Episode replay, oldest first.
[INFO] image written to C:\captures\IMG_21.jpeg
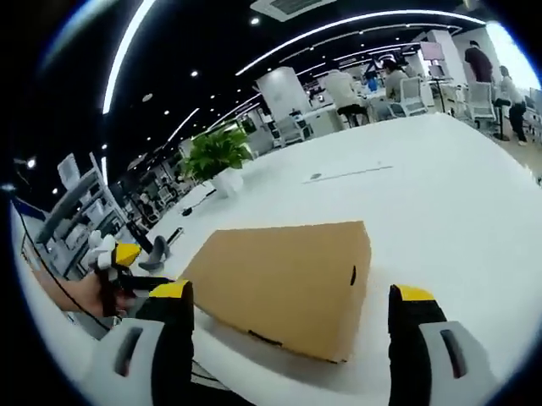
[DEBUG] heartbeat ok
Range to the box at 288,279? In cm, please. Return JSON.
{"value_cm": 17.8}
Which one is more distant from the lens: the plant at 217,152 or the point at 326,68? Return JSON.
{"value": "point at 326,68"}
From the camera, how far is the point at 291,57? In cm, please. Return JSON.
{"value_cm": 408.5}
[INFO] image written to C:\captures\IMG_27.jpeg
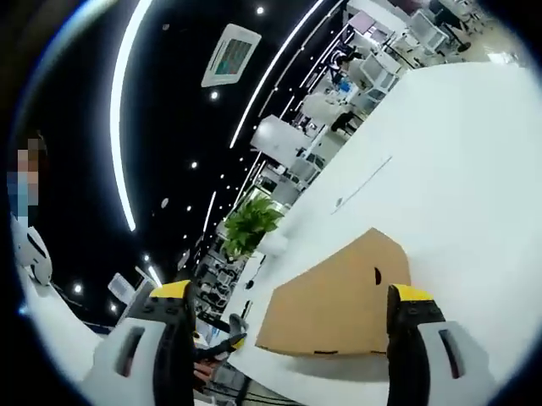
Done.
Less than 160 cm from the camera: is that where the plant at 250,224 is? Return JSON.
{"value": true}
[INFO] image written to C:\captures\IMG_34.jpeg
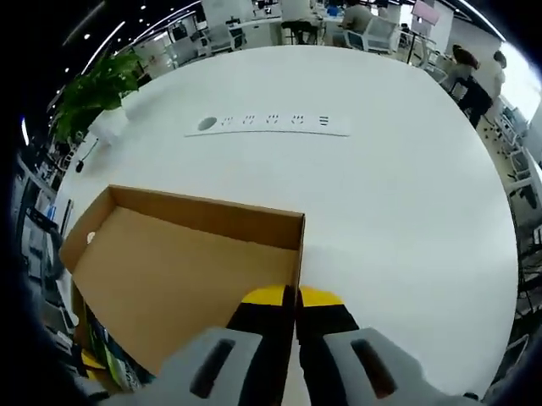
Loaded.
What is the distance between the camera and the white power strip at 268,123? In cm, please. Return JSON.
{"value_cm": 27.0}
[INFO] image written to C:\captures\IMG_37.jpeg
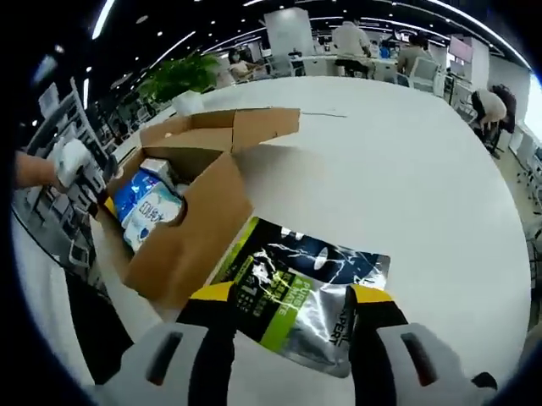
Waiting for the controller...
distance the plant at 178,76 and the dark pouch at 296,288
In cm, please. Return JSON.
{"value_cm": 83.1}
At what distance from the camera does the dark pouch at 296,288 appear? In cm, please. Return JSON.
{"value_cm": 15.3}
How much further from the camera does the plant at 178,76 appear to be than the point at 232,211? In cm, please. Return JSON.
{"value_cm": 30.2}
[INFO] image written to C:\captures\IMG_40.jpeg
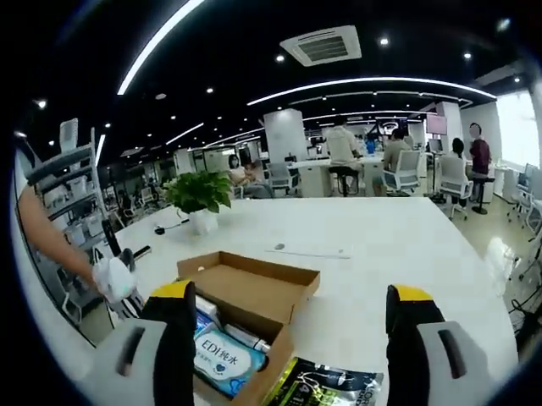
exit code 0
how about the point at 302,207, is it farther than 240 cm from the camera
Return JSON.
{"value": false}
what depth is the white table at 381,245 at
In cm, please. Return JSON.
{"value_cm": 51.6}
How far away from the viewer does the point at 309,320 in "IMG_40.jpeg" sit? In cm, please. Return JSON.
{"value_cm": 31.4}
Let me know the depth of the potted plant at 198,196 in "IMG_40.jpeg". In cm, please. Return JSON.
{"value_cm": 74.6}
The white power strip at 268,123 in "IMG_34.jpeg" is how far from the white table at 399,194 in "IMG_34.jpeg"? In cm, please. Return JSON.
{"value_cm": 22.6}
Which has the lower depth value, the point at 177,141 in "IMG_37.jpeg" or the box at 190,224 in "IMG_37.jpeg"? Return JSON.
{"value": "box at 190,224 in \"IMG_37.jpeg\""}
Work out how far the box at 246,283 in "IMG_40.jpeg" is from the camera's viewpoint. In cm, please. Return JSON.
{"value_cm": 37.3}
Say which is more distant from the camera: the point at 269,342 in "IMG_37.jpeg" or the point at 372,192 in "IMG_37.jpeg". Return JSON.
{"value": "point at 372,192 in \"IMG_37.jpeg\""}
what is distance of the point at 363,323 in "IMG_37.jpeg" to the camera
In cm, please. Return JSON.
{"value_cm": 6.6}
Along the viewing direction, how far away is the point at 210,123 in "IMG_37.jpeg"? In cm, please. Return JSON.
{"value_cm": 34.9}
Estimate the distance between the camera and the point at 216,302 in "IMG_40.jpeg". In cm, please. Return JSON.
{"value_cm": 29.4}
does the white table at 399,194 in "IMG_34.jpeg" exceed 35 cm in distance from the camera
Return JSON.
{"value": false}
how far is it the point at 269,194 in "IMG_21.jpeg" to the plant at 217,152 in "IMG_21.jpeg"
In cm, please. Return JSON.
{"value_cm": 33.0}
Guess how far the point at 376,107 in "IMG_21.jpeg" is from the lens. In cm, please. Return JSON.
{"value_cm": 231.7}
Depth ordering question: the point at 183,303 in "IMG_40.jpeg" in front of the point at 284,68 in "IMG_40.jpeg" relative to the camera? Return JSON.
{"value": true}
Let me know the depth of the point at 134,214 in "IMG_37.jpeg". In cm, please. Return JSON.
{"value_cm": 17.6}
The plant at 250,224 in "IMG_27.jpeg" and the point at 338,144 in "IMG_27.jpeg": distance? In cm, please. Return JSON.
{"value_cm": 280.4}
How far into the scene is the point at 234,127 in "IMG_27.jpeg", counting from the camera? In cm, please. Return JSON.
{"value_cm": 389.0}
